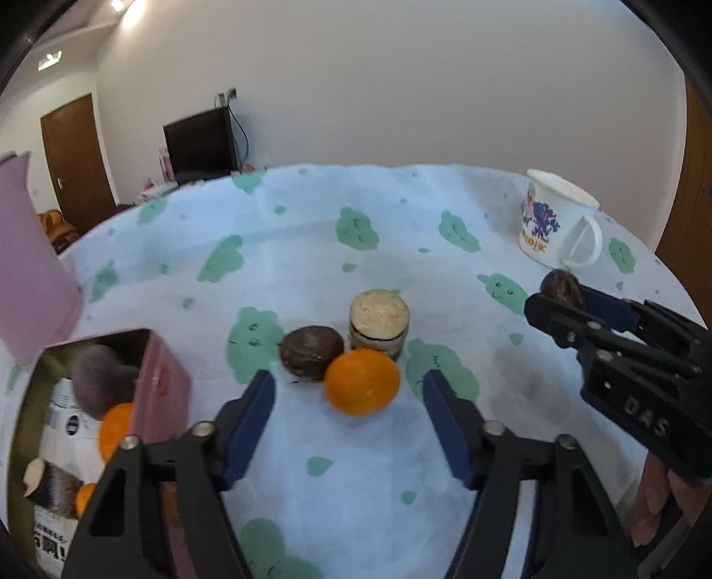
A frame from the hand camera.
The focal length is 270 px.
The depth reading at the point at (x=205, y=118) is 1.218 metres.
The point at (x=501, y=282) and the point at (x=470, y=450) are 0.210 metres apart.
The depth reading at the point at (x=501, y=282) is 0.231 metres.
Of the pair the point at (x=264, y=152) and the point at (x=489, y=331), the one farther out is the point at (x=264, y=152).
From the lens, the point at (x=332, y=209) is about 0.294 metres away.
